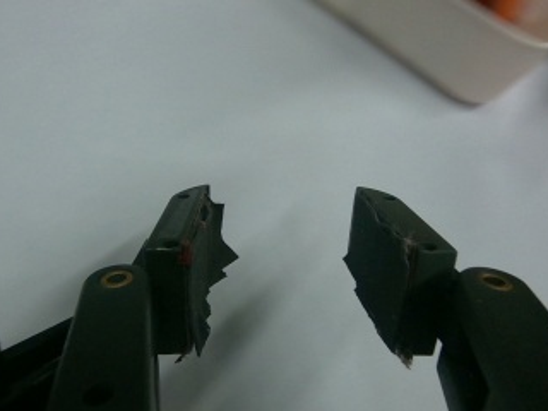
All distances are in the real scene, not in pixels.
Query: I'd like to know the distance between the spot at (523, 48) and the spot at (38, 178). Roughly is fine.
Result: 255mm
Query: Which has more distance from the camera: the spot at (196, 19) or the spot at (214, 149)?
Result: the spot at (196, 19)
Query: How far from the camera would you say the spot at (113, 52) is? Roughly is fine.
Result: 189mm
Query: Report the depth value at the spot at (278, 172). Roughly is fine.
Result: 177mm
